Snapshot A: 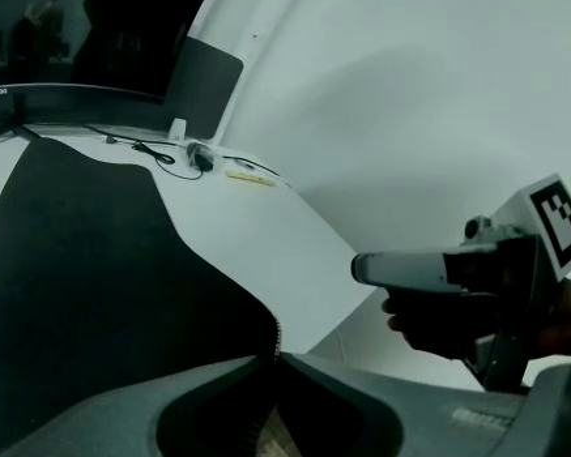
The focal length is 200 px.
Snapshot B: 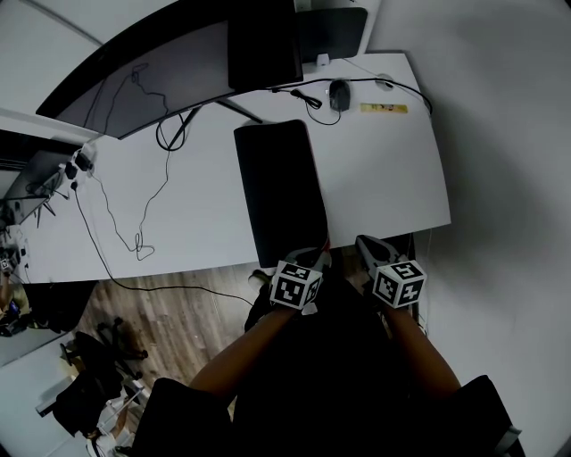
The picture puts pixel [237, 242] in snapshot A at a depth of 293 mm.
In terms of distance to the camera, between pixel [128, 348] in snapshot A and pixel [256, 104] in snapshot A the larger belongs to pixel [256, 104] in snapshot A.
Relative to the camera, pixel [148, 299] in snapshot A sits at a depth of 155 mm.
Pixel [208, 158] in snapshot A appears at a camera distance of 399 mm.
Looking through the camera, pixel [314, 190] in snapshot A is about 651 mm away.
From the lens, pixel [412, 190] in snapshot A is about 491 mm away.
